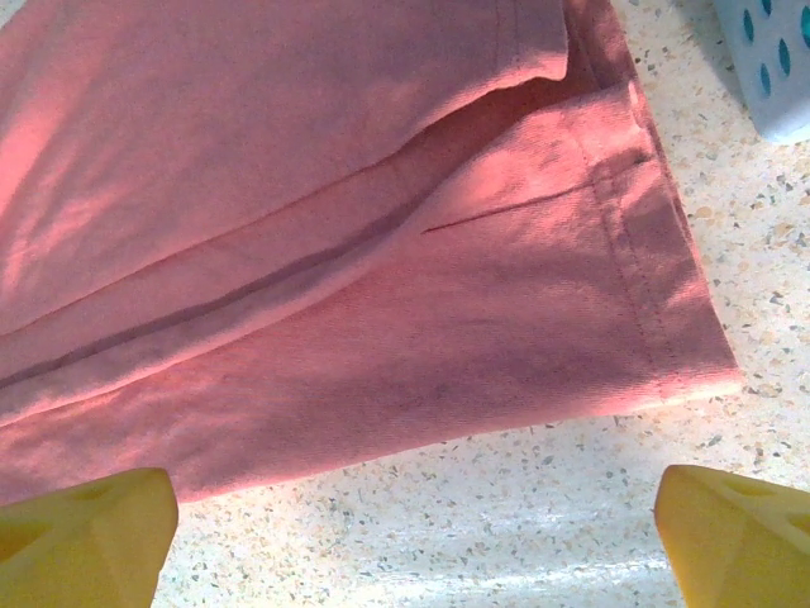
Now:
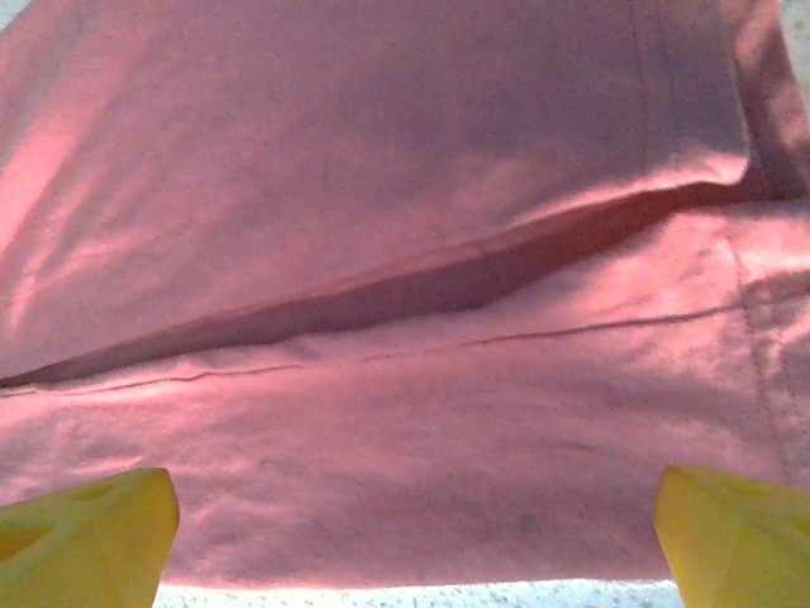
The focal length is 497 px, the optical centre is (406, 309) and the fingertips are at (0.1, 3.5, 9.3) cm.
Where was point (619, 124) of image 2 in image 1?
[481, 43]
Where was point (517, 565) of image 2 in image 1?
[433, 426]
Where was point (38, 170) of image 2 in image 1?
[31, 142]
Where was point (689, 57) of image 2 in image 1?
out of view
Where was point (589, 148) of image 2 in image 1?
[459, 63]
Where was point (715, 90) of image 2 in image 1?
[546, 6]
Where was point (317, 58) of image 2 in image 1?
[262, 26]
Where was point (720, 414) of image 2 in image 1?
[583, 274]
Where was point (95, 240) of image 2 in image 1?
[80, 198]
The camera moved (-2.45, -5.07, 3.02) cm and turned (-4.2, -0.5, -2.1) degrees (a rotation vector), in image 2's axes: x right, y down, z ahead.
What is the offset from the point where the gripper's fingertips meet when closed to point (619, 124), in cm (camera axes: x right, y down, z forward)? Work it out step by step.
Same point in image 1: (481, 43)
Lens distortion: small
With the camera's turn undone = (481, 43) rotated by (4.2, 0.5, 2.1) degrees = (500, -3)
Disparity in y = -3 - 124 = -127 px
Pixels from centre = -3 - 309 = -312 px
Depth = (focal length * move down - pixels from centre * move ahead) / disparity = (497 * (-5.07) - (-312) * 3.02) / (-127) = (-2519.79 - (-942.24)) / (-127) = -1577.55 / (-127) = 12.4 cm
Right of the camera = (x - centre x) * depth / focal length = (619 - 406) * 12.4 / 497 = 5.3 cm
Down from the camera = (y - centre y) * depth / focal length = (124 - 309) * 12.4 / 497 = -4.6 cm
Offset = (right, down, depth) - fingertips = (5.3, -4.6, 12.4) - (0.1, 3.5, 9.3) = (5.2, -8.1, 3.1) cm
Between the fingers? no
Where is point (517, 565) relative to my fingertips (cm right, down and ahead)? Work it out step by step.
Same point in image 1: (433, 426)
Lens distortion: small
With the camera's turn undone = (433, 426) rotated by (4.2, 0.5, 2.1) degrees = (433, 389)
Disparity in y = 389 - 565 = -176 px
Pixels from centre = 389 - 309 = 80 px
Depth = (focal length * move down - pixels from centre * move ahead) / disparity = (497 * (-5.07) - 80 * 3.02) / (-176) = (-2519.79 - 241.6) / (-176) = -2761.39 / (-176) = 15.7 cm
Right of the camera = (x - centre x) * depth / focal length = (517 - 406) * 15.7 / 497 = 3.5 cm
Down from the camera = (y - centre y) * depth / focal length = (565 - 309) * 15.7 / 497 = 8.1 cm
Offset = (right, down, depth) - fingertips = (3.5, 8.1, 15.7) - (0.1, 3.5, 9.3) = (3.4, 4.6, 6.4) cm
Between the fingers? no
